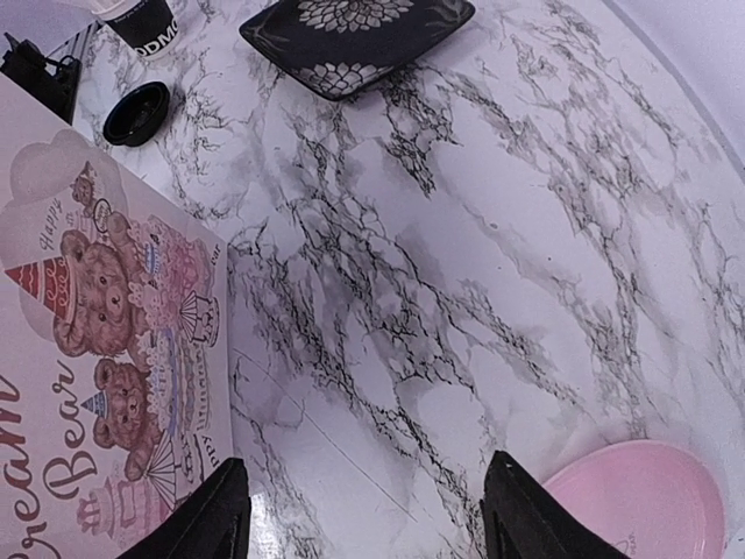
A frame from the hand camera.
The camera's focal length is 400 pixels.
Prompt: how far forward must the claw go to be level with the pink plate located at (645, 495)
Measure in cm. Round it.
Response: 6 cm or so.

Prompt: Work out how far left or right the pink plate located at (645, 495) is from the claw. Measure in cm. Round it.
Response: Close to 20 cm to the right.

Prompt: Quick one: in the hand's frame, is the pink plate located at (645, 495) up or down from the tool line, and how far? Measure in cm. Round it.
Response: It's 15 cm down in the gripper's frame.

